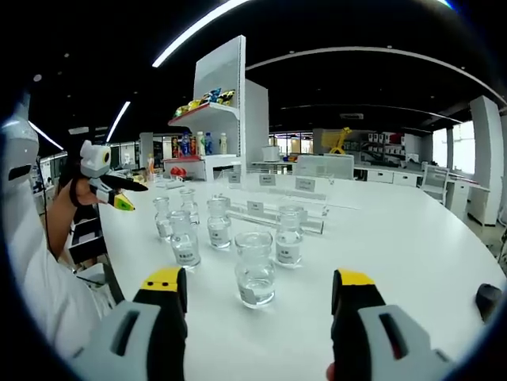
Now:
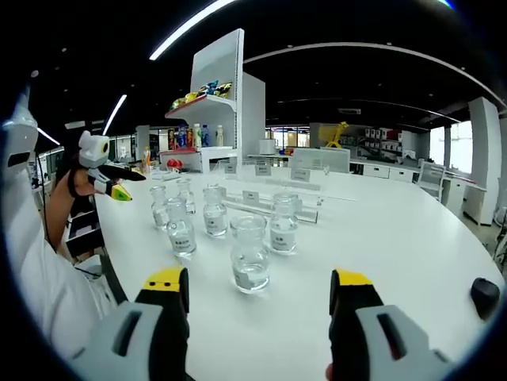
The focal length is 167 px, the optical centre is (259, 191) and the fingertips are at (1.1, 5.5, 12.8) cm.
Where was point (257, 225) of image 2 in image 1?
[262, 242]
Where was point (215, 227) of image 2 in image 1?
[219, 239]
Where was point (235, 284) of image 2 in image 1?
[240, 299]
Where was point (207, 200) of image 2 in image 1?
[211, 212]
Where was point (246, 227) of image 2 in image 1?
[251, 244]
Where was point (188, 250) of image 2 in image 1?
[192, 263]
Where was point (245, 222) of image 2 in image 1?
[250, 239]
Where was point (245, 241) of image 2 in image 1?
[250, 259]
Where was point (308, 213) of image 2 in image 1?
[313, 224]
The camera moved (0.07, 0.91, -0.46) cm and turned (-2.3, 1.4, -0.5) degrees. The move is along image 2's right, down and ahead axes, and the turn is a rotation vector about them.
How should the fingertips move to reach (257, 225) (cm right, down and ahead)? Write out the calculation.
Same point in image 1: (262, 242)
Lens distortion: small
Without the rotation = (262, 242) rotated by (2.3, -1.4, 0.5) degrees = (257, 235)
Disparity in y = 235 − 225 = 10 px
Pixels from centre = 235 − 191 = 44 px
Depth = (focal length × move down − pixels from centre × move ahead) ÷ disparity = (167 × 0.91 − 44 × (-0.46)) ÷ 10 = (151.97 − (-20.24)) ÷ 10 = 172.21 ÷ 10 = 17.2 cm
Right of the camera = (x − centre x) × depth ÷ focal length = (257 − 259) × 17.2 ÷ 167 = -0.2 cm
Down from the camera = (y − centre y) × depth ÷ focal length = (225 − 191) × 17.2 ÷ 167 = 3.5 cm
Offset = (right, down, depth) − fingertips = (-0.2, 3.5, 17.2) − (1.1, 5.5, 12.8) = (-1.3, -2.0, 4.4) cm
If I closed now, would that point be between the fingertips? no
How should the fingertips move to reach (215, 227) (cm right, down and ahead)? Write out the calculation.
Same point in image 1: (219, 239)
Lens distortion: small
Without the rotation = (219, 239) rotated by (2.3, -1.4, 0.5) degrees = (215, 232)
Disparity in y = 232 − 227 = 5 px, too small to triangulate
Depth ≈ 30.2 cm
Right of the camera ≈ -8.2 cm
Down from the camera ≈ 6.7 cm
Offset = (right, down, depth) − fingertips = (-8.2, 6.7, 30.2) − (1.1, 5.5, 12.8) = (-9.3, 1.2, 17.4) cm
If I closed now, would that point be between the fingertips? no
